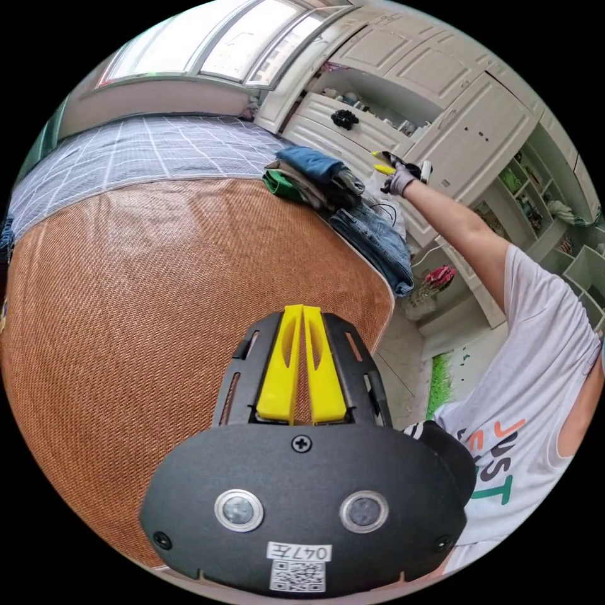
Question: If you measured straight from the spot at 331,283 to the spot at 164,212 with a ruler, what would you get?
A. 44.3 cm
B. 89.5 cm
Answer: B.

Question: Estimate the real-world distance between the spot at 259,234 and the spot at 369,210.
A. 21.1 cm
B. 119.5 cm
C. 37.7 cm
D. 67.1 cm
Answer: B.

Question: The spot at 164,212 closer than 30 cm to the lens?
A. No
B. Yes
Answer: A.

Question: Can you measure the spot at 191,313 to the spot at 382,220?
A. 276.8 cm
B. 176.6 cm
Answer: B.

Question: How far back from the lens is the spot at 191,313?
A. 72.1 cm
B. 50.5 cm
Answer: B.

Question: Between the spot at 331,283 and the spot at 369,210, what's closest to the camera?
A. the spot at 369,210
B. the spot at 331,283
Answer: B.

